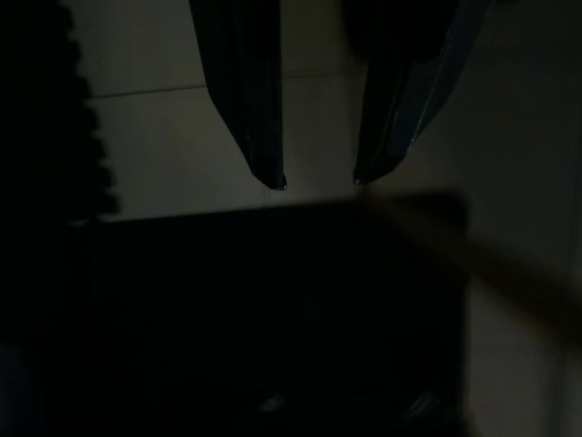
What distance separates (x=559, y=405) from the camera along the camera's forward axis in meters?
0.92

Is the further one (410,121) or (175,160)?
(175,160)

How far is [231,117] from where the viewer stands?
84 millimetres

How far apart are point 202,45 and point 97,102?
88.0cm

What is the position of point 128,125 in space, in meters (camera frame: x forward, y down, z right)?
(0.822, -0.204, -0.357)

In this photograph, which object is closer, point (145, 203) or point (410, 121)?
point (410, 121)

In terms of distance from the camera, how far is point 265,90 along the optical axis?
78mm

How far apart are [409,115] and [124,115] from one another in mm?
860

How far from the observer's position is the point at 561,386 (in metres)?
0.90

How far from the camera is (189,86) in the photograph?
786 millimetres

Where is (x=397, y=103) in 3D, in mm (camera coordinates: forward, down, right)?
(77, -23, 22)

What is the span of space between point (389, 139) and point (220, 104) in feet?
0.13

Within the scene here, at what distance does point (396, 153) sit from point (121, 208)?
0.87 m

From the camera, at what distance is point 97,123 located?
802mm

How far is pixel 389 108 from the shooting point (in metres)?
0.08

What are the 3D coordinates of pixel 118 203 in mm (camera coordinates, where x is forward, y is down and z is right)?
(856, -35, -395)

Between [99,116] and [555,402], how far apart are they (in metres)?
1.28

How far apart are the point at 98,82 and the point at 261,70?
2.928 ft

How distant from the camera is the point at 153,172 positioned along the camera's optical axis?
83.5 centimetres

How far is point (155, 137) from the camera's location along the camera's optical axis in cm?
81.8
